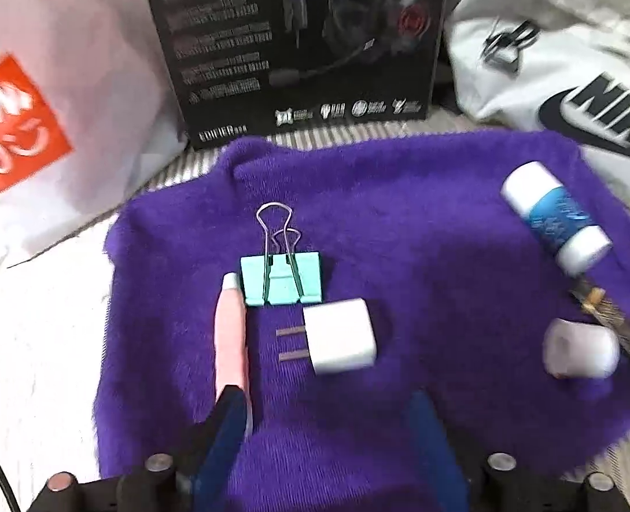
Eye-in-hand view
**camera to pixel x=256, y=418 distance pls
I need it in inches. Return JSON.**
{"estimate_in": 6.2}

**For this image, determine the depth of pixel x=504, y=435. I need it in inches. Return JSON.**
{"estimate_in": 5.5}

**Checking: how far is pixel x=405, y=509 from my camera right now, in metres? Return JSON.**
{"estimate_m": 0.125}

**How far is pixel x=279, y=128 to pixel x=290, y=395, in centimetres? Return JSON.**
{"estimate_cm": 21.9}

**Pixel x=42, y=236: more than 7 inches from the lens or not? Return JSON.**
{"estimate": true}

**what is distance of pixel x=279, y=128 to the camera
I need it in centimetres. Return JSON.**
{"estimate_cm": 29.0}

